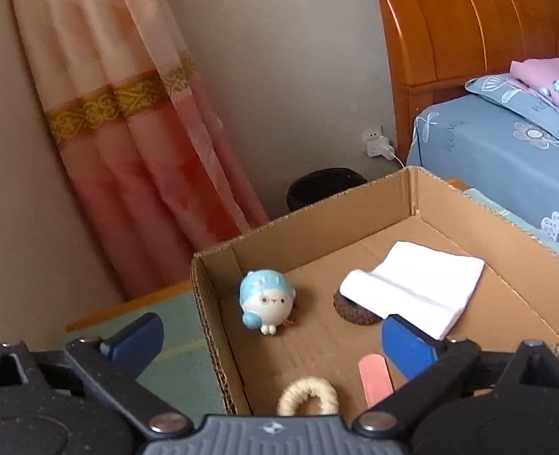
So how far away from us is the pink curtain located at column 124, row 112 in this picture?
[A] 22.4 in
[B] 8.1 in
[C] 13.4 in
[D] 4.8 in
A
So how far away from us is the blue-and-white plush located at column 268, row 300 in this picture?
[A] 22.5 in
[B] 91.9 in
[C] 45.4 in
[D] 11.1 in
D
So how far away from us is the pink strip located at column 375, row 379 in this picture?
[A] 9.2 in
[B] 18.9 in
A
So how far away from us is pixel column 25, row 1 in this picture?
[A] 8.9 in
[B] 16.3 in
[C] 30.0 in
B
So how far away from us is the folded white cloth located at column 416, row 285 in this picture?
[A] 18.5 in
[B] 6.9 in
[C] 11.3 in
C
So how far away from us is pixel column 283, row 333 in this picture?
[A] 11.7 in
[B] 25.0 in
A
